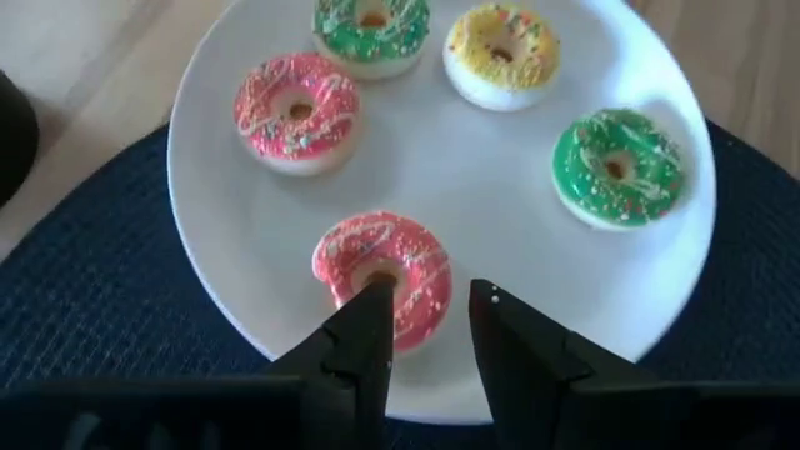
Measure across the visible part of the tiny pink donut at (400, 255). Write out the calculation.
Physical size ~ 4.6 cm
Edges: (331, 229), (444, 315)
Size in the image = sqrt((444 - 331)**2 + (315 - 229)**2) = 142 px
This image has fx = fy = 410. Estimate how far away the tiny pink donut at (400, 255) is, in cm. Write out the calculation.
Distance from the camera = focal length * physical size / size in the image = 410 * 4.6 / 142 = 13.3 cm
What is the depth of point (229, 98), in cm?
15.2
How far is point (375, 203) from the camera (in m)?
0.156
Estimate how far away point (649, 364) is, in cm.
14.6
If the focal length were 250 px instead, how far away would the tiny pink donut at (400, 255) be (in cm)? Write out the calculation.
Distance from the camera = focal length * physical size / size in the image = 250 * 4.6 / 142 = 8.1 cm
